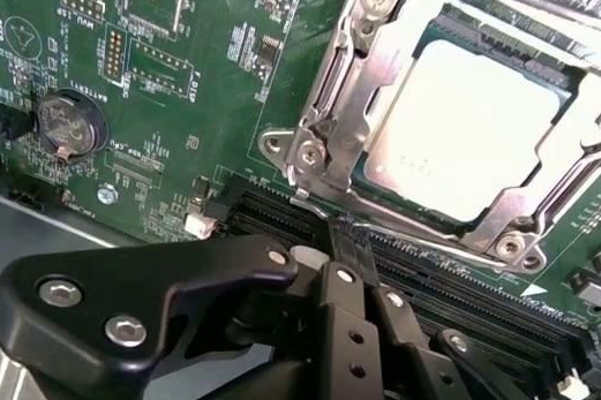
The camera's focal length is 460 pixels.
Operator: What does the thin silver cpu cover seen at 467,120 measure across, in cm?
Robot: 4 cm.
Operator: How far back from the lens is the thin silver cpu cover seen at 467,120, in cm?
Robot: 12 cm.
